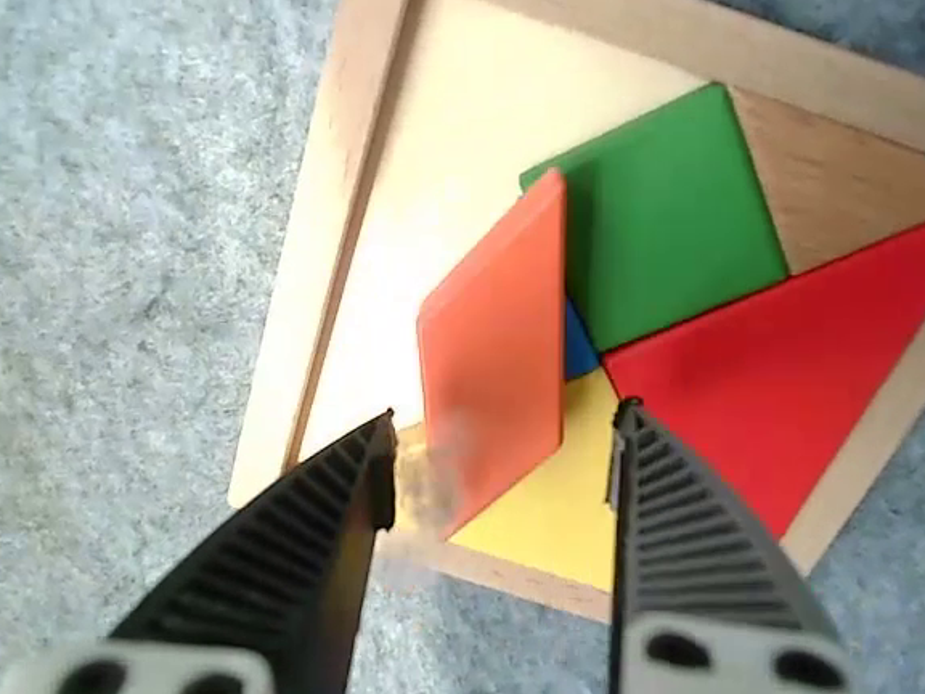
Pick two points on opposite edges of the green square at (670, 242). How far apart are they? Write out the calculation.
Physical span ≈ 3.5 cm
Endpoints: (619, 127), (701, 312)
Span in the image = √((701 − 619)² + (312 − 127)²) = 202 px
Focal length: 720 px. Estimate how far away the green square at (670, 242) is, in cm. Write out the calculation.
Distance = focal length × physical span / span in the image = 720 × 3.5 / 202 = 12.5 cm
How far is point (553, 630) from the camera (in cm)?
17.1
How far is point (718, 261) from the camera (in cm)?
12.4
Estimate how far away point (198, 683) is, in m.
0.072
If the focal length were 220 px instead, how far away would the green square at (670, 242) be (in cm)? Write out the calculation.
Distance = focal length × physical span / span in the image = 220 × 3.5 / 202 = 3.8 cm
